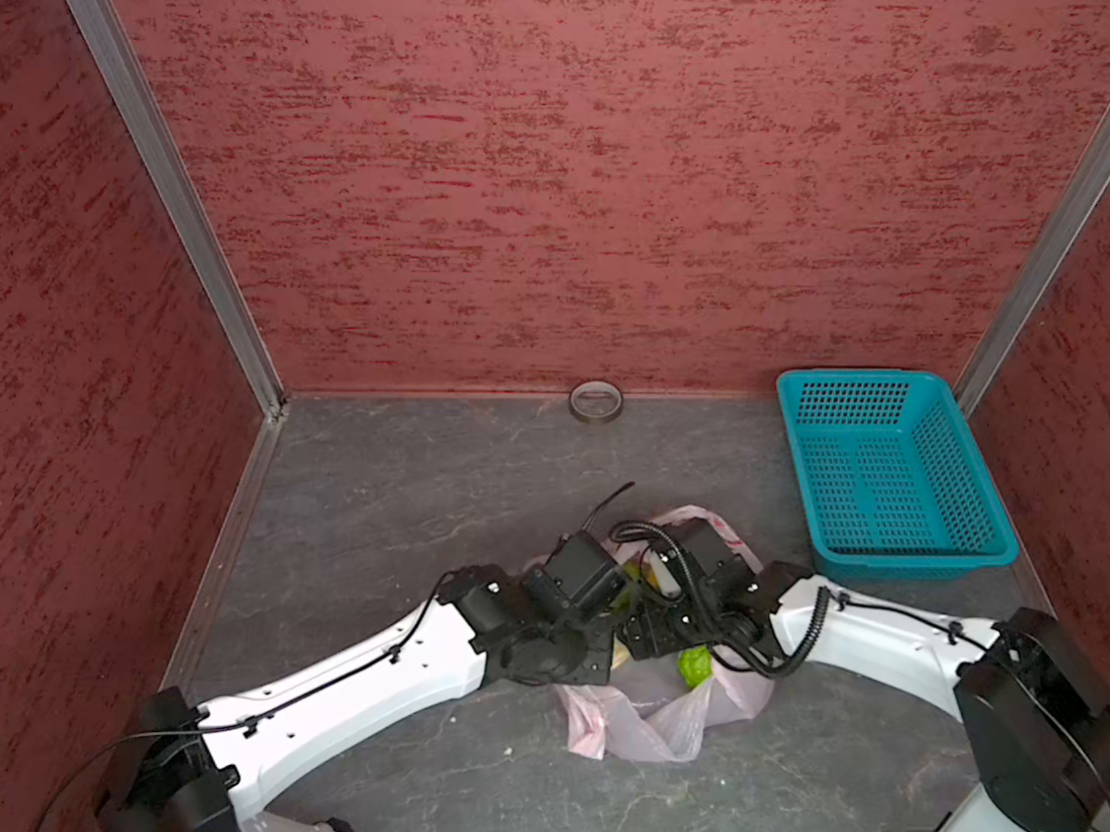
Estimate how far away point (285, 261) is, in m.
1.070
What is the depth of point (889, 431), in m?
1.181
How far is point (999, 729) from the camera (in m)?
0.472
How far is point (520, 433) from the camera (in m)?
1.189
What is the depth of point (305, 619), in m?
0.972
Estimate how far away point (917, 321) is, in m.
1.155
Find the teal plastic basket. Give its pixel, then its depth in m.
(895, 482), 1.130 m
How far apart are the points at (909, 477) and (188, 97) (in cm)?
112.9
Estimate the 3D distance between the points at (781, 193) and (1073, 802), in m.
0.784
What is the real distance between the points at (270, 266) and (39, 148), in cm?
35.1
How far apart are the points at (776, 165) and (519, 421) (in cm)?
54.9
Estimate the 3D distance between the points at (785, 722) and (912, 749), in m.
0.152
